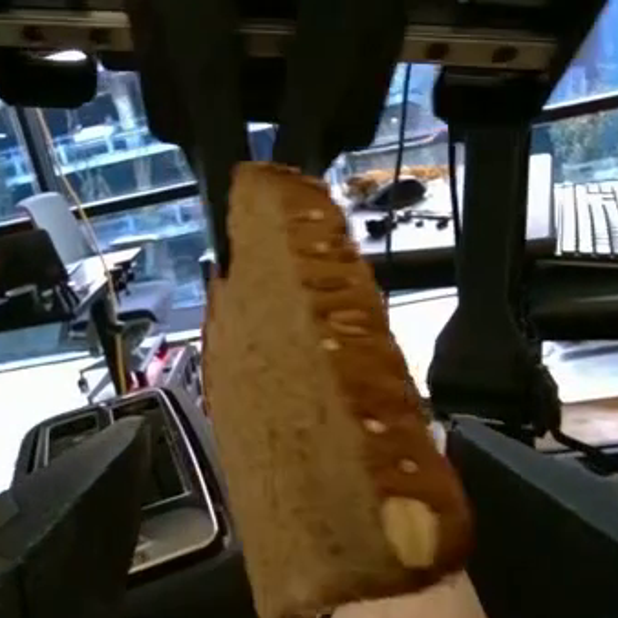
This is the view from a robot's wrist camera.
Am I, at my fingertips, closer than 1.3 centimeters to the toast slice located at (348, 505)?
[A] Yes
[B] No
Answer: B
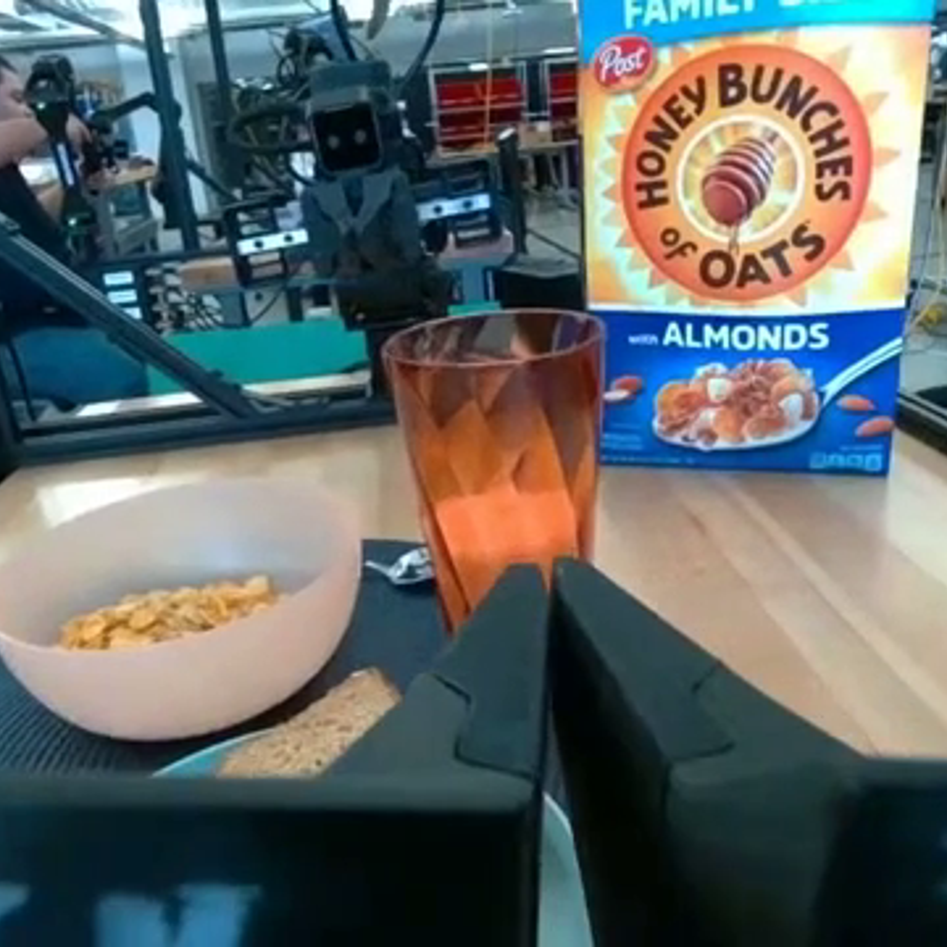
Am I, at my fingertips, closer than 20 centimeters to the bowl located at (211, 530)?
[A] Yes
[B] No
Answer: B
